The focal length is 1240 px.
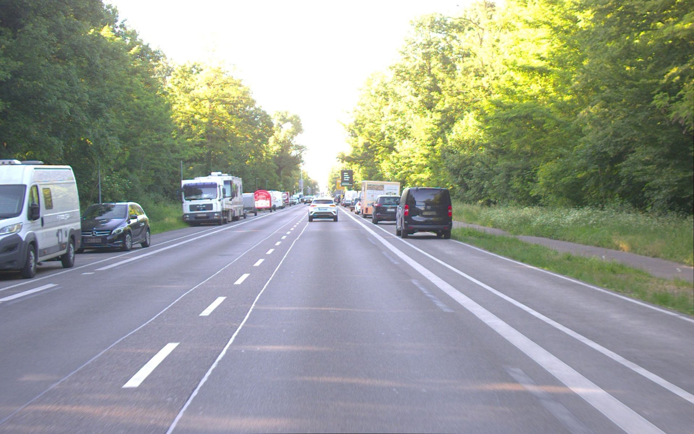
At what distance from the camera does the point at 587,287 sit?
21055 millimetres

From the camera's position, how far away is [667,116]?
111ft

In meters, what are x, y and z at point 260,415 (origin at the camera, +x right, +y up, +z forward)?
(-0.58, -1.39, 8.55)

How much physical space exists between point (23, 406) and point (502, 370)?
4.14 m

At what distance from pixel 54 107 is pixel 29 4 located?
12.8 ft

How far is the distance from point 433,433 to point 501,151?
64488 mm

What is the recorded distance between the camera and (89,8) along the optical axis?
188 ft

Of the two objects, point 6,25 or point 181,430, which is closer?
point 181,430

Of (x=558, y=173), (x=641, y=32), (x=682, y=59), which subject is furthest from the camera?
(x=558, y=173)

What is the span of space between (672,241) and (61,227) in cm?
1577

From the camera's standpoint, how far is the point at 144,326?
14.6m

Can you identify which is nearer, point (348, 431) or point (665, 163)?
point (348, 431)

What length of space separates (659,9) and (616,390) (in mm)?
25273

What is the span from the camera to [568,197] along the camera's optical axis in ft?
170

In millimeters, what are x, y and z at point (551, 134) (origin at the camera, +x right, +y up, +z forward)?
(9613, 3620, 57726)

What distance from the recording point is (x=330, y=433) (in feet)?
26.0

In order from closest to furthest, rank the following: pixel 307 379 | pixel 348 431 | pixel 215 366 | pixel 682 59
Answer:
pixel 348 431 < pixel 307 379 < pixel 215 366 < pixel 682 59

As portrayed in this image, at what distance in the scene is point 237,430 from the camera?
8087mm

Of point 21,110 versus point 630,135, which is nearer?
point 630,135

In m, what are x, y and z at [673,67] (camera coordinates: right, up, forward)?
(9.19, 4.02, 34.66)

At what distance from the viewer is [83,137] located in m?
58.6

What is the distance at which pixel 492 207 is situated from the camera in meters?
77.1

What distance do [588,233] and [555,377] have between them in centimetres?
3229
